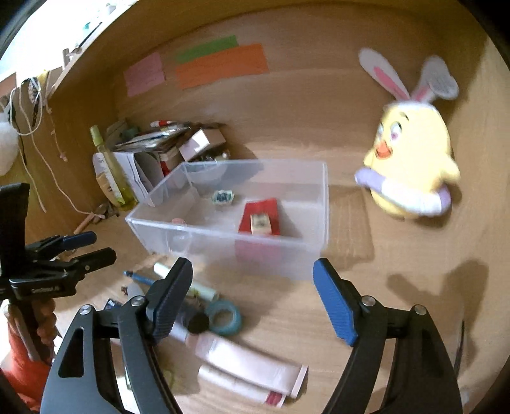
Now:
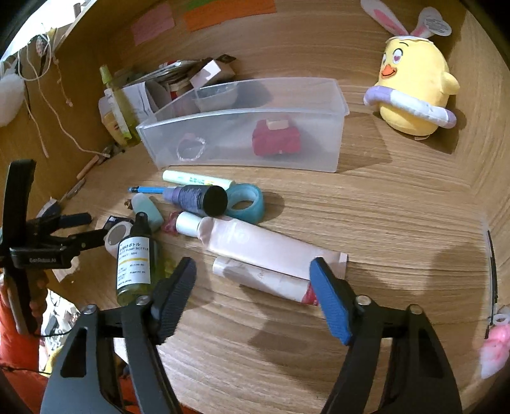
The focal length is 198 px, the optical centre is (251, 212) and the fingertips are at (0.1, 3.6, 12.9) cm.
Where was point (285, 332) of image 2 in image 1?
out of view
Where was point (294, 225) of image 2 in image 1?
[266, 339]
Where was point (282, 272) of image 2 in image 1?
[251, 381]
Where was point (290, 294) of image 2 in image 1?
[257, 398]
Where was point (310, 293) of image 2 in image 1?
[271, 398]
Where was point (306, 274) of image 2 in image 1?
[270, 382]
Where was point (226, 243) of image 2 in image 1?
[208, 353]
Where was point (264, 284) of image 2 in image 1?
[237, 390]
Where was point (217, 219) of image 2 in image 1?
[201, 334]
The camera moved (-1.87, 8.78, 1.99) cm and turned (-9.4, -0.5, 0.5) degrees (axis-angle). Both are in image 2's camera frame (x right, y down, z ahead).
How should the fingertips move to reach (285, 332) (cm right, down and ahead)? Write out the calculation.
Same point in image 1: out of view, so can't triangulate
Depth ≈ 11.0 cm
Right of the camera ≈ 2.3 cm
Down from the camera ≈ 7.8 cm
Offset = (right, down, depth) − fingertips = (2.3, 7.8, 11.0) − (0.1, 3.6, 12.9) = (2.2, 4.2, -1.9) cm
Between the fingers? no
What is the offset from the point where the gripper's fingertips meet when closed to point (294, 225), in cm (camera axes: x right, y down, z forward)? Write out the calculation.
Same point in image 1: (266, 339)
Lens distortion: too large to triangulate
Depth ≈ 16.7 cm
Right of the camera ≈ 3.8 cm
Down from the camera ≈ 1.1 cm
Offset = (right, down, depth) − fingertips = (3.8, 1.1, 16.7) − (0.1, 3.6, 12.9) = (3.7, -2.5, 3.8) cm
Between the fingers? no
